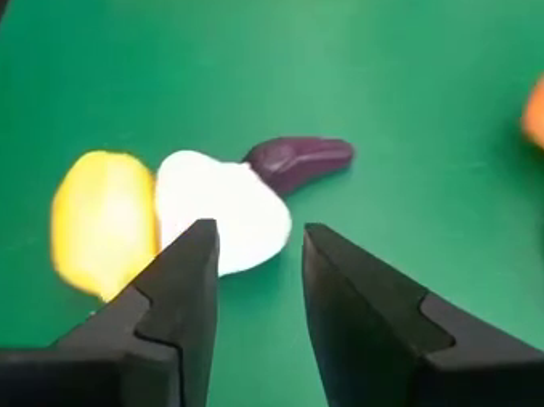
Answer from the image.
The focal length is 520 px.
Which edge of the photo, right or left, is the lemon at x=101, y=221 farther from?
right
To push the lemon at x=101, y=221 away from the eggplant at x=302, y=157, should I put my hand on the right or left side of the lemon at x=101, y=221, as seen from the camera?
right
